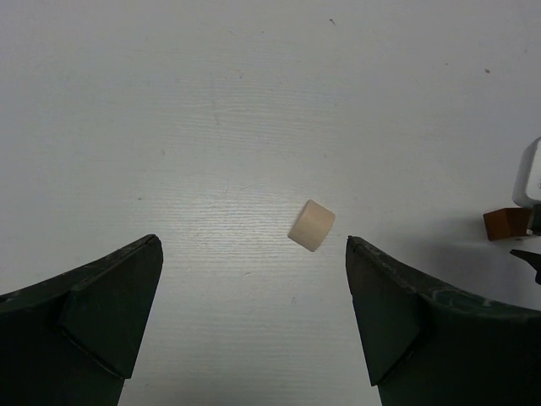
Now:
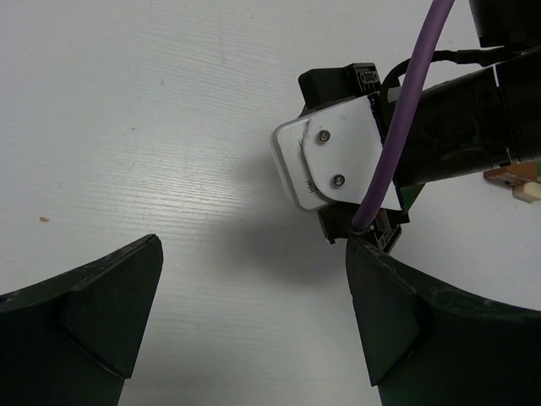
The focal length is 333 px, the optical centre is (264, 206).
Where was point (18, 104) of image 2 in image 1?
[40, 191]
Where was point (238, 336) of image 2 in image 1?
[253, 390]
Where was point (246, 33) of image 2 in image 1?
[237, 93]
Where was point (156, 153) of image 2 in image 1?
[162, 219]
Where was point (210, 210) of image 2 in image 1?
[215, 267]
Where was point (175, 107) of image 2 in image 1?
[176, 173]
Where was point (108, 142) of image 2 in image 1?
[118, 214]
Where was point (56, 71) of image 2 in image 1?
[70, 157]
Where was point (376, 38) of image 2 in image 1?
[367, 74]
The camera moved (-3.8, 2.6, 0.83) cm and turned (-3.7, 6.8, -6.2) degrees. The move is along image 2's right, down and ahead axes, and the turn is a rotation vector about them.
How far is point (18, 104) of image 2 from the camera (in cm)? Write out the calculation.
Same point in image 1: (40, 191)
Lens distortion: small
Without the rotation = (40, 191) rotated by (3.7, -6.8, 6.2) degrees = (-20, 138)
Shift in x = -20 - 18 = -38 px
Pixels from centre = -20 - 264 = -284 px
Depth = (focal length * move right - pixels from centre * move ahead) / shift = (333 * (-3.8) - (-284) * 0.83) / (-38) = (-1265.4 - (-235.72)) / (-38) = -1029.68 / (-38) = 27.1 cm
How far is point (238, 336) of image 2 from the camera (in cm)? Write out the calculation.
Same point in image 1: (253, 390)
Lens distortion: small
Without the rotation = (253, 390) rotated by (3.7, -6.8, 6.2) degrees = (196, 361)
Shift in x = 196 - 238 = -42 px
Pixels from centre = 196 - 264 = -68 px
Depth = (focal length * move right - pixels from centre * move ahead) / shift = (333 * (-3.8) - (-68) * 0.83) / (-42) = (-1265.4 - (-56.44)) / (-42) = -1208.96 / (-42) = 28.8 cm
